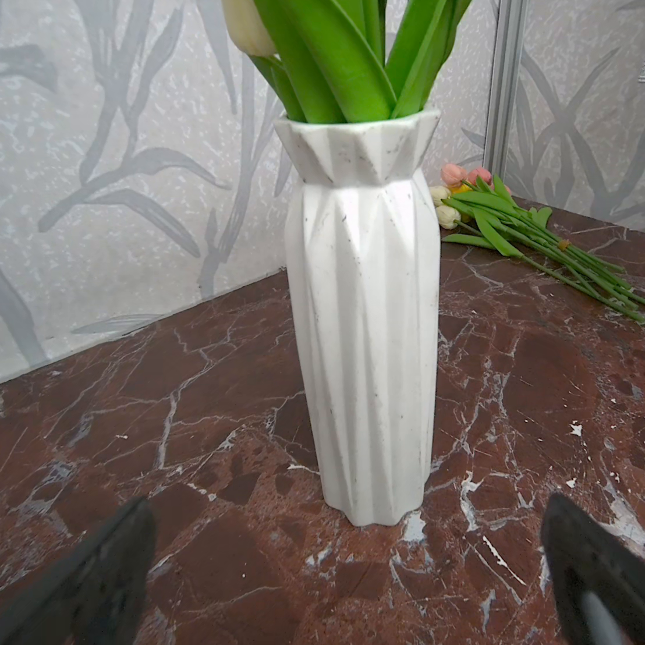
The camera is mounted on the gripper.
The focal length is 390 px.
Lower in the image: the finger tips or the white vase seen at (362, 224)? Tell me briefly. In the image, the finger tips appear lower than the white vase seen at (362, 224).
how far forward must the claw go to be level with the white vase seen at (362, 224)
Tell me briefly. 87 mm in the pointing direction.
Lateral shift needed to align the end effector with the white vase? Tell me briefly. 8 mm to the right, roughly.
